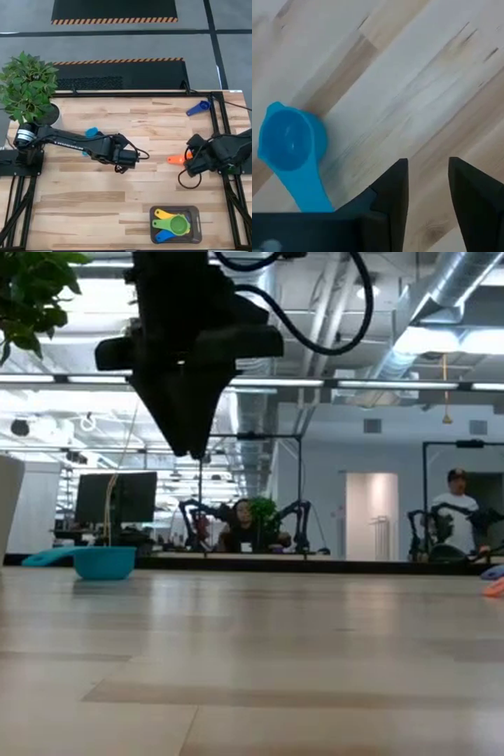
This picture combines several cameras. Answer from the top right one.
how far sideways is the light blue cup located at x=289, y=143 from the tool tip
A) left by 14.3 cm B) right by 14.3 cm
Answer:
A)
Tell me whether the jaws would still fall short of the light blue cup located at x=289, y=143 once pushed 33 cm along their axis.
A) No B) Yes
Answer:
A)
